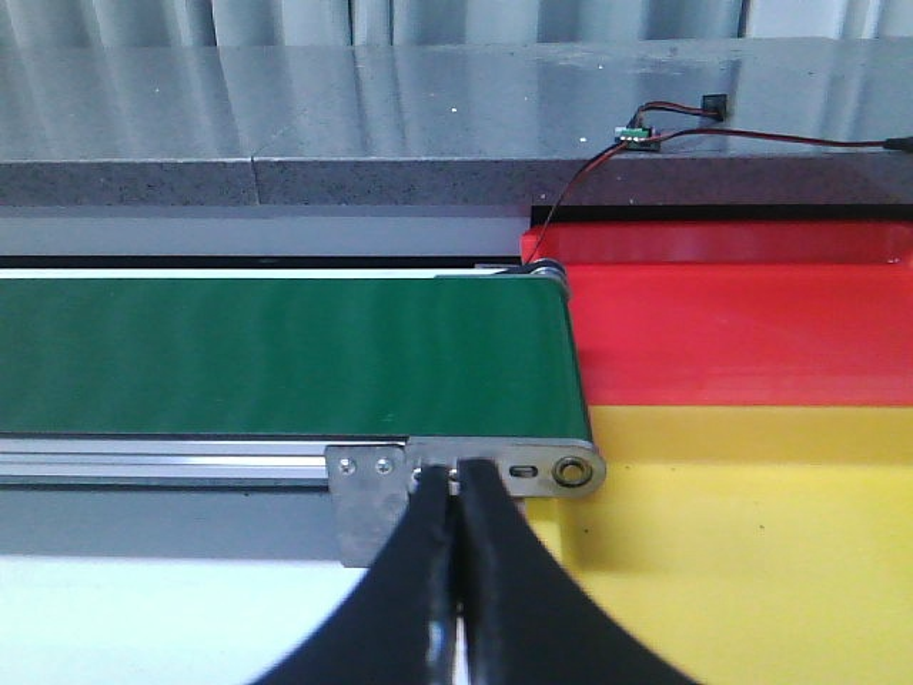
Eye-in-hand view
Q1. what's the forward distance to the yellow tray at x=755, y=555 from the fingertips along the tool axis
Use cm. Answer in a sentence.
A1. Moving straight along its axis, the tool tip reaches the level of the yellow tray at x=755, y=555 after 15 centimeters.

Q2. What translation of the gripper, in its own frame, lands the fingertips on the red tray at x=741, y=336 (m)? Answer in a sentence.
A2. The TCP reaches the red tray at x=741, y=336 after a tool-frame translation of 0.19 meters right, 0.10 meters down and 0.34 meters forward.

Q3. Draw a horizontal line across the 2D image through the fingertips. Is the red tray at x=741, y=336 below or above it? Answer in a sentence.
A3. In the 2D image, the red tray at x=741, y=336 is above the fingertips.

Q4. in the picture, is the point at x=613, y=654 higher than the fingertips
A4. No.

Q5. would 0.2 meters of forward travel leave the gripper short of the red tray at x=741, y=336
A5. Yes

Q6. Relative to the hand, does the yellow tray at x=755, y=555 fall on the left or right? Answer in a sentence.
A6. With the gripper as reference, the yellow tray at x=755, y=555 sits to the right.

